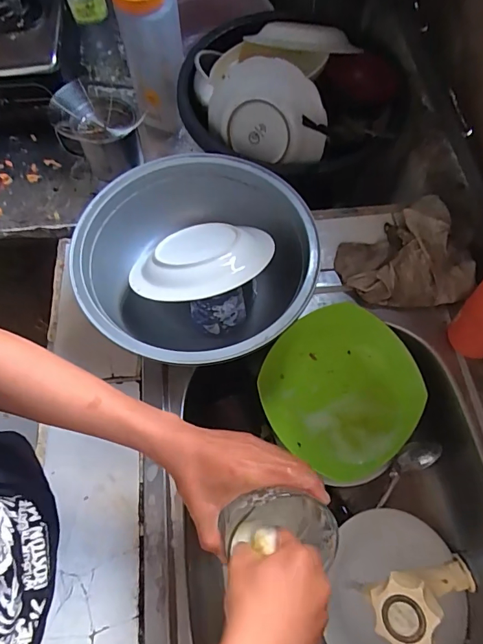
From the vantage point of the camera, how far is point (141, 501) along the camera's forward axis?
0.490 meters

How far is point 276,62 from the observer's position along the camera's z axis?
2.113 ft

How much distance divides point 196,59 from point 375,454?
73.3 cm

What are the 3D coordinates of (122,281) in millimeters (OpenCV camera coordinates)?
(-170, -58, 598)

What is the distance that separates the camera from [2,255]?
1286mm

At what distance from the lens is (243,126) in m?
0.701

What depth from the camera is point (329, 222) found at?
66.2 cm

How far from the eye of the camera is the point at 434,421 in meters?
0.596

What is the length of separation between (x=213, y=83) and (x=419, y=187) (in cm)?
40.7

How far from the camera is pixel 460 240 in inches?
24.29

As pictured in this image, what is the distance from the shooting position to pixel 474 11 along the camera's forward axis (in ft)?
2.269

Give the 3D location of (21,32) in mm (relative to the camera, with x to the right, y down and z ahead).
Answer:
(-464, -610, 879)

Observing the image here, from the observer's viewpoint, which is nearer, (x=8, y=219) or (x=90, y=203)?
(x=90, y=203)

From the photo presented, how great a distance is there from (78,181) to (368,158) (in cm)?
61.7

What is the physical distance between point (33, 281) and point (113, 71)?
662 millimetres

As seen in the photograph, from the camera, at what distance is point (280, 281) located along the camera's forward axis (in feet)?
2.232

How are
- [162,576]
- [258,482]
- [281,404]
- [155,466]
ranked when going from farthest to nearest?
[281,404], [155,466], [162,576], [258,482]

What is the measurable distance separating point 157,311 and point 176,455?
0.815 feet

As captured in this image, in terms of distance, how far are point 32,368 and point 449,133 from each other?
802 mm

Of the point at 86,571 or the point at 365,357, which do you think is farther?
the point at 365,357

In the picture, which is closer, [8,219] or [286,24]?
[286,24]

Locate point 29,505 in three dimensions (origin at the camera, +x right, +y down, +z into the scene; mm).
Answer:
(-204, 176, 401)

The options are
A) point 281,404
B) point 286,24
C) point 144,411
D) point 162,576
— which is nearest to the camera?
point 144,411
